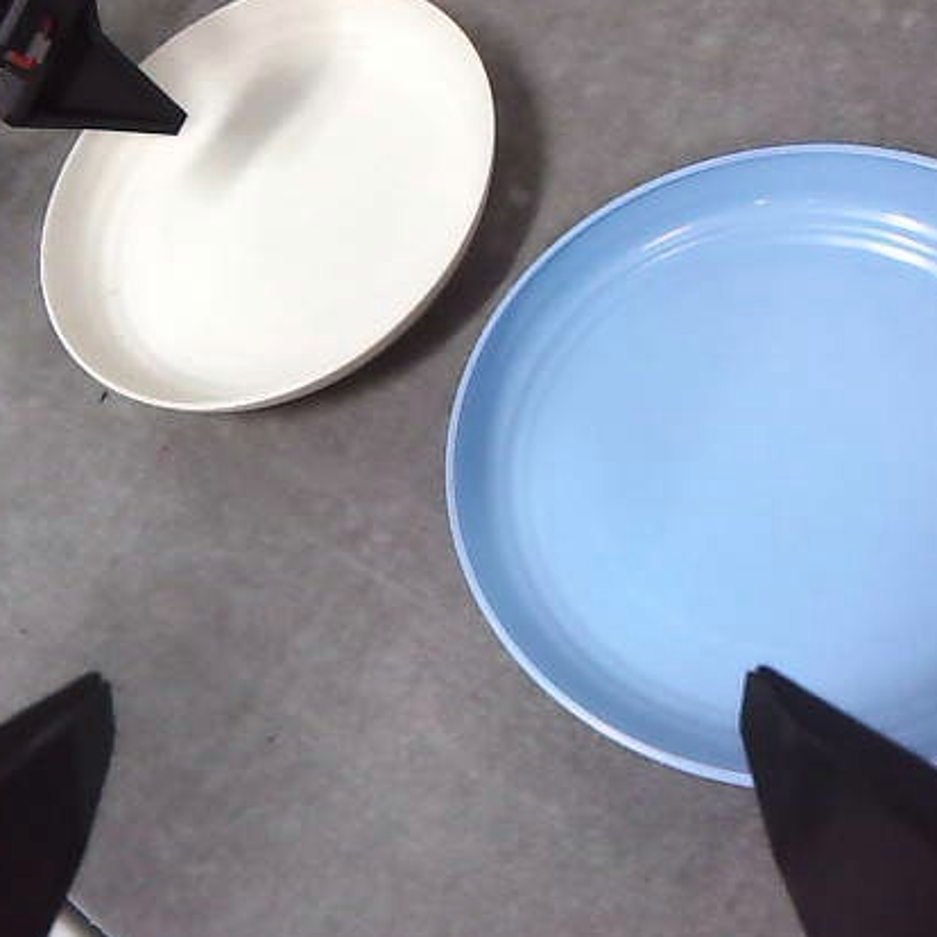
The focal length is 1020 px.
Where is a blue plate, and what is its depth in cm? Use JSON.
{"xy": [795, 417], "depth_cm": 32.0}
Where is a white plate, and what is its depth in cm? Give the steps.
Position in the image: (236, 259)
Edges: (95, 375), (449, 21)
Apparent size = √((449 - 95)² + (375 - 21)²) = 501 px
Actual size ≈ 19.9 cm
Depth = focal length × actual size / apparent size = 1020 × 19.9 / 501 = 40.5 cm
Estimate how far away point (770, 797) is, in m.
0.11
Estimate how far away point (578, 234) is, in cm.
34.4
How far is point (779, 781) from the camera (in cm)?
11.0
